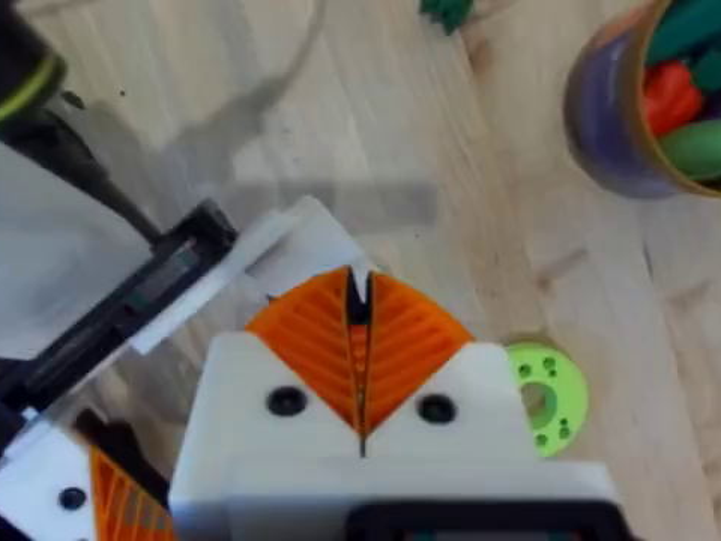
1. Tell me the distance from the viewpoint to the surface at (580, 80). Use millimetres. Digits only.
379
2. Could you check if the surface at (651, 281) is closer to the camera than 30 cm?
No.
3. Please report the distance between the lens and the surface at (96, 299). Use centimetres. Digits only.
19.1
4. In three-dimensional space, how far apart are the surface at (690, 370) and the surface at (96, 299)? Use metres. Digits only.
0.448
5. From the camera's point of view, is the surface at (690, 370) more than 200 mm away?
Yes.
